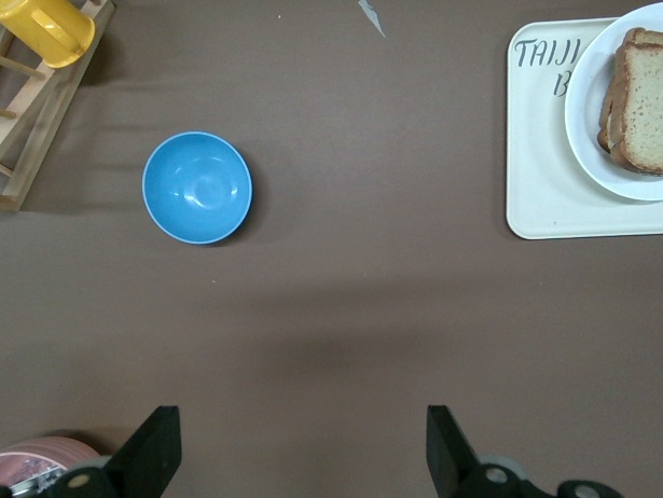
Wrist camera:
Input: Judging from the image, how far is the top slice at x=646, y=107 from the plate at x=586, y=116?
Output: 7.0 cm
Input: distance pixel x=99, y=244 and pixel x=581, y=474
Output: 74.7 cm
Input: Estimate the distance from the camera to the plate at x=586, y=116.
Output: 53.1 cm
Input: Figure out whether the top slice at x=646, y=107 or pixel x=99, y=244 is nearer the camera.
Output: the top slice at x=646, y=107
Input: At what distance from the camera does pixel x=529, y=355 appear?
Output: 56.3 cm
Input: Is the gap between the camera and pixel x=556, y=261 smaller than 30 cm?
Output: no
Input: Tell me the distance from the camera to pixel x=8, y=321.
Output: 59.0 cm
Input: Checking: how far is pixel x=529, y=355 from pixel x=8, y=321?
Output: 73.5 cm
